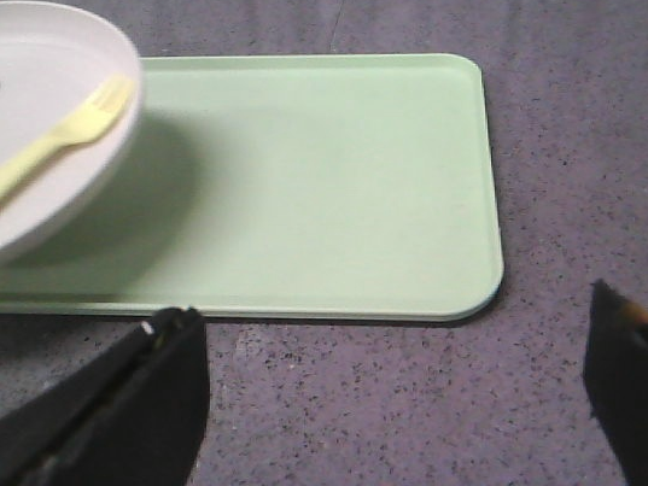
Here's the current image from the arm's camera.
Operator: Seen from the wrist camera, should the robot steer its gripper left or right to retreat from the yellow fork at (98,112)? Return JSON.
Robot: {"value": "right"}
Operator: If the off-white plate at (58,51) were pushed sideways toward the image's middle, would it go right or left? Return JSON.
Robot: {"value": "right"}
